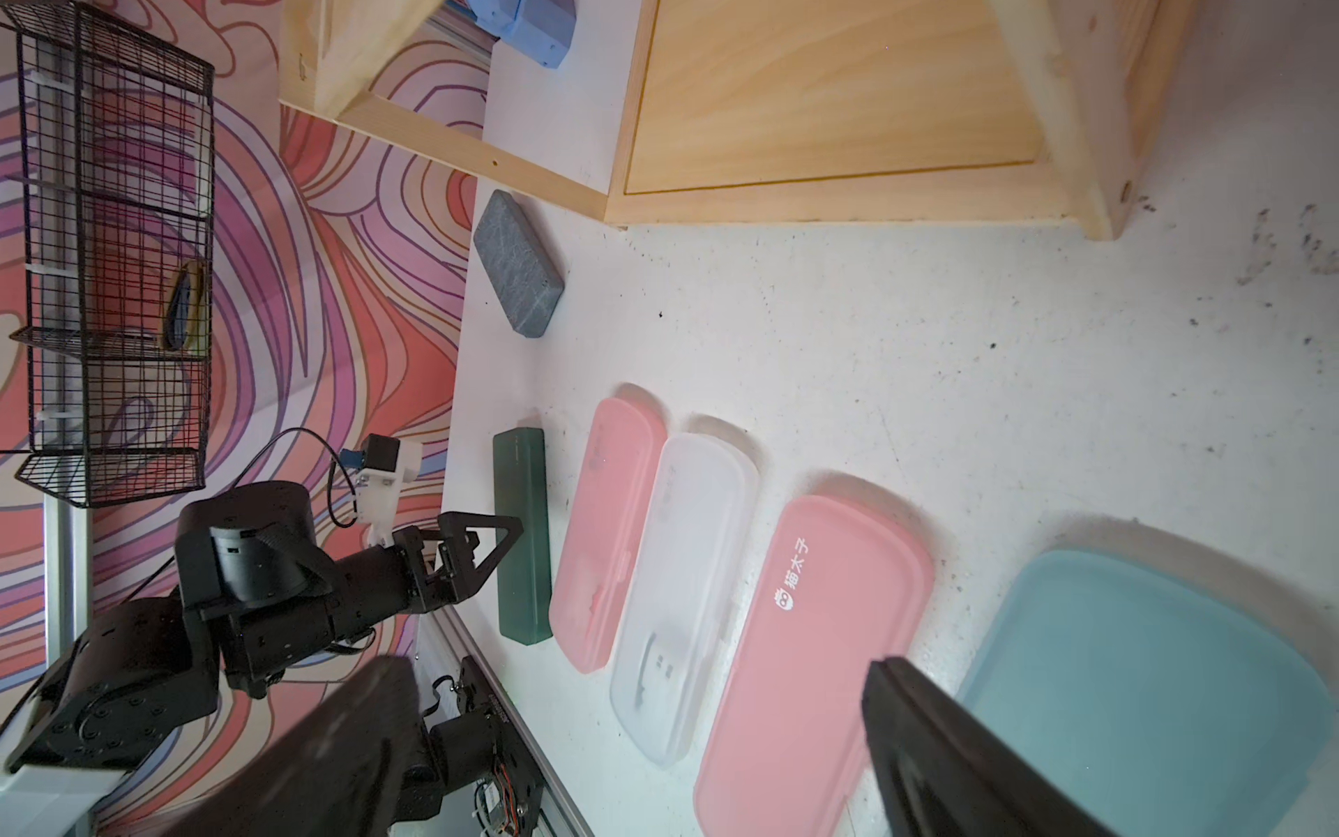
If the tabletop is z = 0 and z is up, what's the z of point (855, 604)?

Approximately 0.016 metres

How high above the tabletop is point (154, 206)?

Approximately 0.306 metres

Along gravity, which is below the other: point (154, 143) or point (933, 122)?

Point (933, 122)

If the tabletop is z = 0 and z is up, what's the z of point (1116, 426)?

Approximately 0.000 metres

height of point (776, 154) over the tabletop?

Approximately 0.025 metres

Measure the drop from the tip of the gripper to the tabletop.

Approximately 0.180 metres

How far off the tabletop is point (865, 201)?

Approximately 0.025 metres

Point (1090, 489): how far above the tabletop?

Approximately 0.000 metres

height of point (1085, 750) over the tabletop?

Approximately 0.016 metres

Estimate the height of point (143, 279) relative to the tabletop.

Approximately 0.312 metres

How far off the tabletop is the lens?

Approximately 0.246 metres

